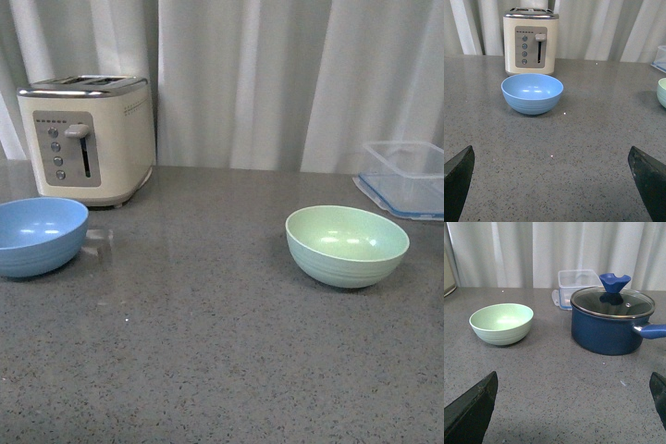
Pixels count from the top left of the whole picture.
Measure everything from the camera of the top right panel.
the blue bowl @ (531,92) - width = 12cm
